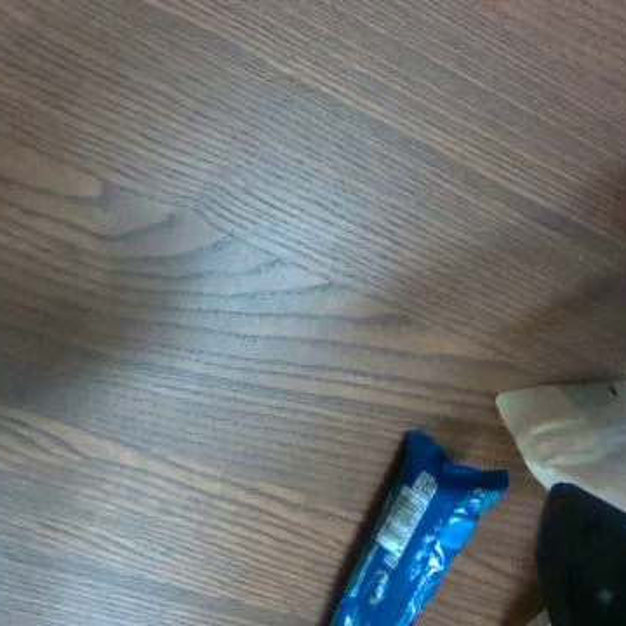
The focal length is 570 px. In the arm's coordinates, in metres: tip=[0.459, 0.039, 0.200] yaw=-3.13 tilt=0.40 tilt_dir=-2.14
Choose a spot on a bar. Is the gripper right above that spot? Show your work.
Bar: at (423, 539)
Spot straight below the gripper: (143, 329)
Offset right in the picture: about 0.150 m
Offset up in the picture: about -0.117 m
Picture right, in the arm's axes = (cos(yaw), sin(yaw)) = (cos(-3.13), sin(-3.13)) = (-1.000, -0.012)
Picture up, in the arm's axes = (-sin(yaw), cos(yaw)) = (0.012, -1.000)
Move = offset right * picture right + offset up * picture up = 0.150 * (-1.000, -0.012) + (-0.117) * (0.012, -1.000) = (-0.151, 0.115) m
Goal = tip + move = (0.459, 0.039) + (-0.151, 0.115) = (0.308, 0.154) m
Distance to move = sqrt((-0.151)^2 + 0.115^2) = 0.190 m
Lined up (within 0.02 m)? 0.190 >= 0.02, so no
